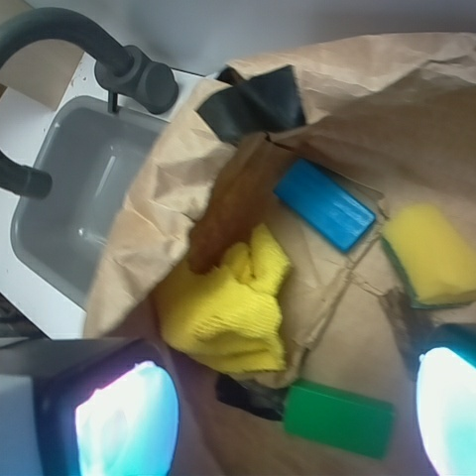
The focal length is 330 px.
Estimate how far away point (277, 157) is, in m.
0.226
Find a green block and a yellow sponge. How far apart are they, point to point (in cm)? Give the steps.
Green block: pixel (338, 417), depth ~ 18.6 cm
Yellow sponge: pixel (434, 257), depth ~ 16.3 cm
Difference across the image ~ 10.4 cm
Depth difference = 18.6 - 16.3 = 2.3 cm
Distance = sqrt(difference across the image**2 + depth difference**2) = sqrt(10.4**2 + 2.3**2) = 10.7 cm
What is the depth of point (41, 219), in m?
0.347
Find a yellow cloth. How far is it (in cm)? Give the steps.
Position in the image: (229, 306)
Edges: (157, 313), (276, 297)
Size in pixels = sqrt((276 - 157)**2 + (313 - 297)**2) = 120 px
Physical size ~ 6.3 cm
Distance = focal length * physical size / size in pixels = 330 * 6.3 / 120 = 17.3 cm
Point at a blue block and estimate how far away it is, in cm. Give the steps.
Position in the image: (323, 204)
Edges: (286, 173), (362, 235)
Size in pixels = sqrt((362 - 286)**2 + (235 - 173)**2) = 98 px
Physical size ~ 6.2 cm
Distance = focal length * physical size / size in pixels = 330 * 6.2 / 98 = 20.9 cm
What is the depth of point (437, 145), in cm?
18.1
